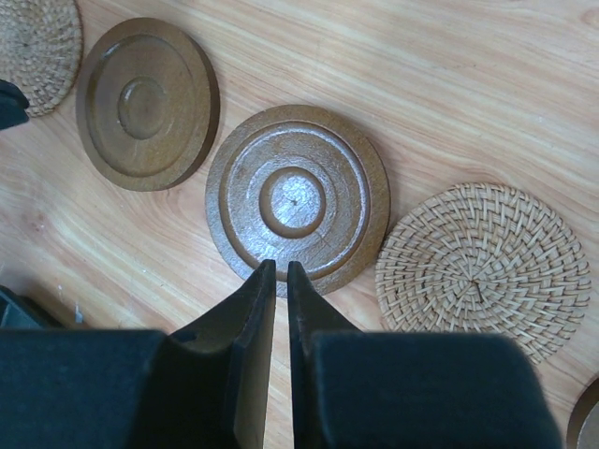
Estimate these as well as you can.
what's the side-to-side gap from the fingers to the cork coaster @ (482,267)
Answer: 99 millimetres right.
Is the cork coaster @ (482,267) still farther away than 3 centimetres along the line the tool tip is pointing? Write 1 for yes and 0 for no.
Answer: 0
